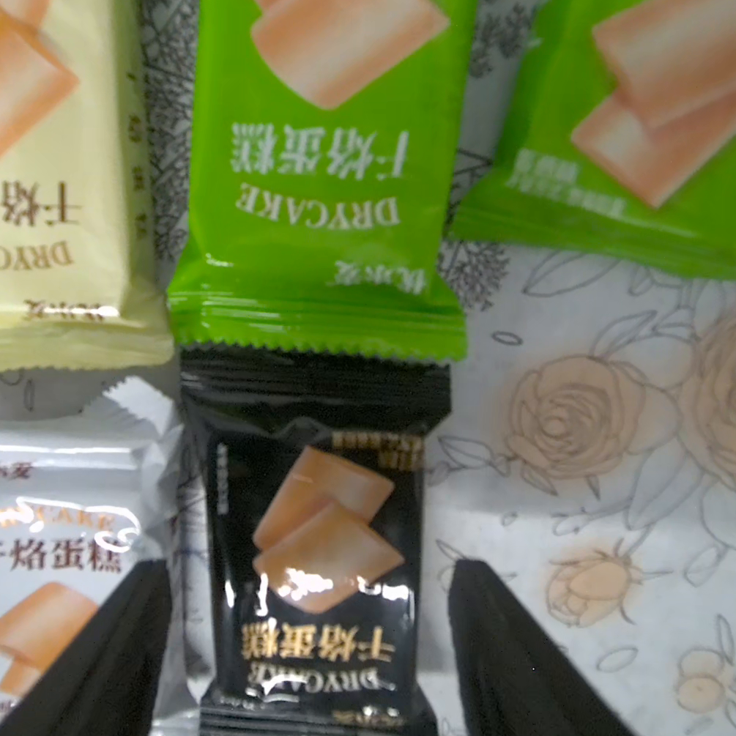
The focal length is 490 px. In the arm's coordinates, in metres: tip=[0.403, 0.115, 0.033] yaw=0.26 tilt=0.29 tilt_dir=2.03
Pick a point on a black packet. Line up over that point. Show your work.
Black packet: pixel (313, 499)
Going straight down, the gripper lands at: (313, 576)
Offset right in the image ≈ 0.000 m
Offset up in the image ≈ 0.016 m
Image right, in the arm's axes = (cos(yaw), sin(yaw)) = (cos(0.26), sin(0.26)) = (0.966, 0.257)
Image up, in the arm's axes = (-sin(yaw), cos(yaw)) = (-0.257, 0.966)
Move = offset right · image right + offset up · image up = 0.000 · (0.966, 0.257) + 0.016 · (-0.257, 0.966) = (-0.004, 0.015) m
New position = tip + move = (0.403, 0.115) + (-0.004, 0.015) = (0.399, 0.130) m
Distance to move = √((-0.004)² + 0.015²) = 0.016 m
Lined up already (within 0.02 m)? 0.016 < 0.02, so yes
